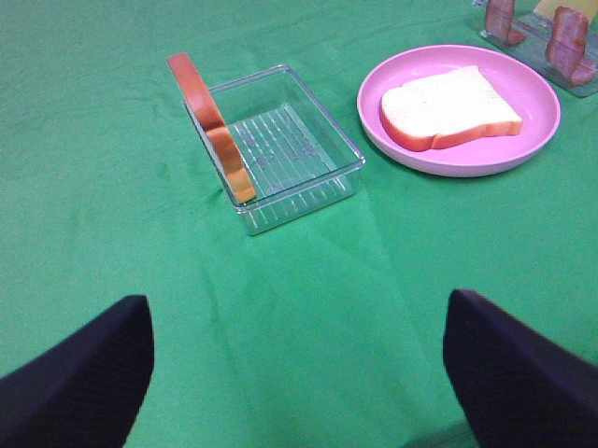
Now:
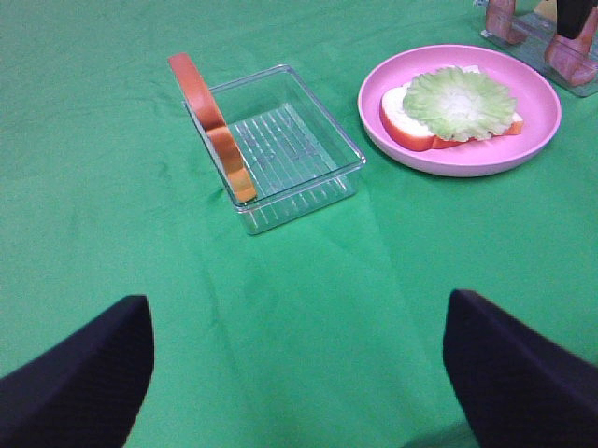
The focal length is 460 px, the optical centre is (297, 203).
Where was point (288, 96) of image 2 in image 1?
[287, 96]
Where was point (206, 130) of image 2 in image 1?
[205, 130]
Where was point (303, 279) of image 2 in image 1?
[302, 279]
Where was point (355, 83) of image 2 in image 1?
[354, 83]
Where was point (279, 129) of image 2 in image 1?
[279, 129]
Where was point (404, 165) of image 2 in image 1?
[403, 165]
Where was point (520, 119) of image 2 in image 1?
[520, 119]
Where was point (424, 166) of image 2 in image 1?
[423, 166]
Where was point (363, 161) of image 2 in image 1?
[362, 161]
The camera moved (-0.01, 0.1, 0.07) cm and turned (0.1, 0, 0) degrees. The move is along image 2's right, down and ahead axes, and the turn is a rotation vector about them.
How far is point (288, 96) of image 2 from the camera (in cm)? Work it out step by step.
Same point in image 1: (287, 96)
Lens distortion: small
With the camera's turn undone = (287, 96) rotated by (-0.1, 0, 0) degrees = (287, 97)
Parallax in x = 287 − 288 = -1 px, too small to triangulate
Estimated depth ≈ 56.8 cm
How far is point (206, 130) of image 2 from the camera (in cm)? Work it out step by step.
Same point in image 1: (205, 130)
Lens distortion: small
With the camera's turn undone = (205, 130) rotated by (-0.1, 0, 0) degrees = (205, 131)
Parallax in x = 205 − 206 = -1 px, too small to triangulate
Estimated depth ≈ 39.6 cm
